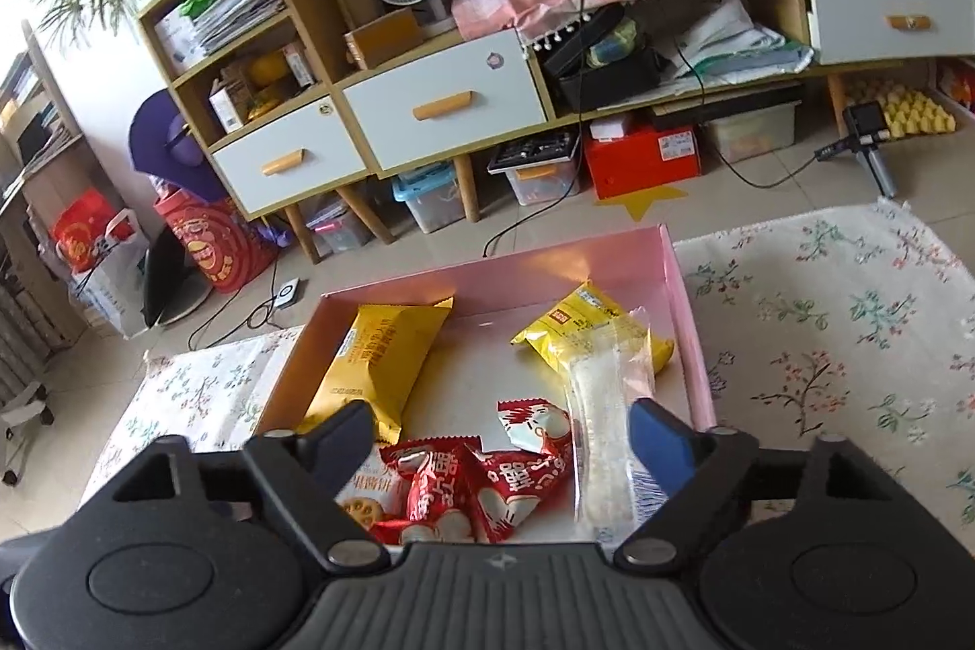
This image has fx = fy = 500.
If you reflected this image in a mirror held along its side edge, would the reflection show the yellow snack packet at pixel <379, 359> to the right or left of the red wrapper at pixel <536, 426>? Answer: right
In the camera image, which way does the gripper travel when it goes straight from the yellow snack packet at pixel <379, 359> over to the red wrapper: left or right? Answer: right
